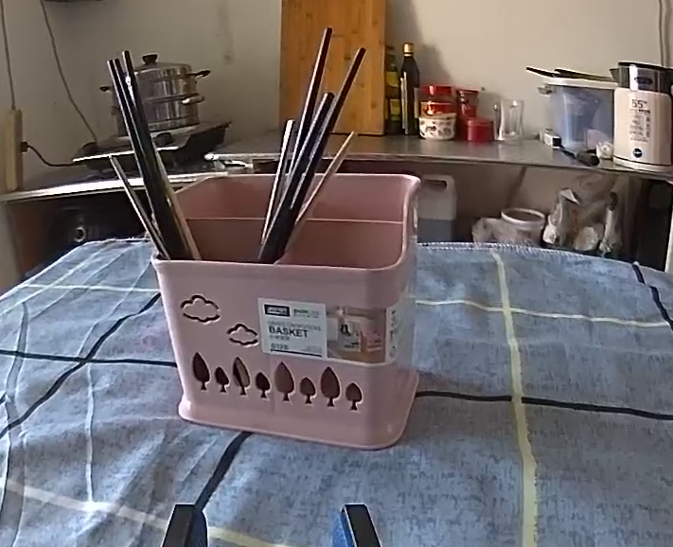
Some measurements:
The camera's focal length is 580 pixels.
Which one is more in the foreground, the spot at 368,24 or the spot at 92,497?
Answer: That would be the spot at 92,497.
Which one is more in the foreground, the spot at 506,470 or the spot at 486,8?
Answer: That would be the spot at 506,470.
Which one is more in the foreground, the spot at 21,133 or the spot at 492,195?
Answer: That would be the spot at 21,133.
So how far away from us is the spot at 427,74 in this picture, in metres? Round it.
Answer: Estimated at 1.6 m.
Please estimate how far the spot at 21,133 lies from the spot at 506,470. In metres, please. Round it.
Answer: roughly 1.6 m
